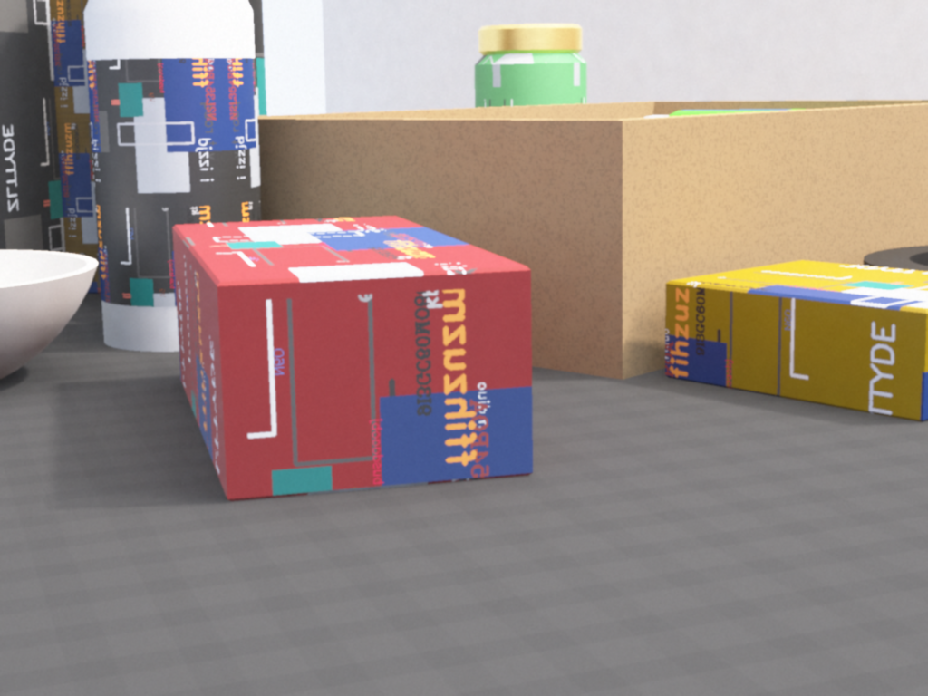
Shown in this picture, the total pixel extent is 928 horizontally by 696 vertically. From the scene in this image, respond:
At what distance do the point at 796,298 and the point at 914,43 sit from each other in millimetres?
3426

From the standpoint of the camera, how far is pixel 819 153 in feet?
1.656

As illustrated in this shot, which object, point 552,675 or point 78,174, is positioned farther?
point 78,174

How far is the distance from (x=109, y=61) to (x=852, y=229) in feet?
0.865

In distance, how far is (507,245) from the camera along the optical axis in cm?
45.4

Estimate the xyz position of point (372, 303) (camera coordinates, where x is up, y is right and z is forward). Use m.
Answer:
(0.009, -0.019, 0.312)

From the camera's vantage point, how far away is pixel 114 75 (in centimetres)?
47.9

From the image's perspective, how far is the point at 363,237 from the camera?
385 millimetres

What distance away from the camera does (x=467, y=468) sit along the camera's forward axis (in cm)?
32.4

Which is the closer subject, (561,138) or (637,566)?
(637,566)

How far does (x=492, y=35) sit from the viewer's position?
77.3 cm

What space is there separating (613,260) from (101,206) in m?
0.179

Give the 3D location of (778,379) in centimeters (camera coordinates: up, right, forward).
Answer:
(-0.9, 8.6, 40.2)

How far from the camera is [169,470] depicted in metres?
0.338

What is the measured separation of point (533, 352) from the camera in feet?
1.488

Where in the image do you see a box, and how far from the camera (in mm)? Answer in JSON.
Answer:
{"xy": [806, 334], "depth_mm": 394}

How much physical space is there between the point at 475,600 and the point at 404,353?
0.259ft

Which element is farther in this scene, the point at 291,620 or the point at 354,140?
the point at 354,140
